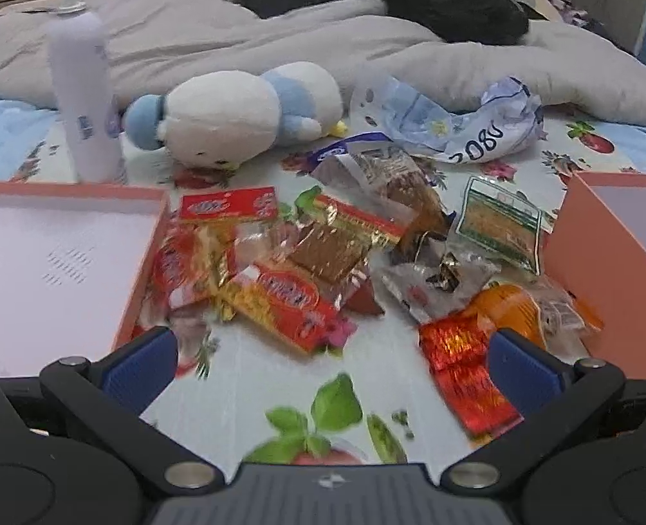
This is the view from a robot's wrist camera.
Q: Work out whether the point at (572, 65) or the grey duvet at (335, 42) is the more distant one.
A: The point at (572, 65)
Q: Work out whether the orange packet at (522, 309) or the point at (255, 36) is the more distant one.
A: The point at (255, 36)
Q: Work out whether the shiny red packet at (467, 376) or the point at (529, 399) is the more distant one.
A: The shiny red packet at (467, 376)
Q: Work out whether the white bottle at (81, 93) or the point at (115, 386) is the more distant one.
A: The white bottle at (81, 93)
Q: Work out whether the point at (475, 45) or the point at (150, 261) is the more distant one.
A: The point at (475, 45)
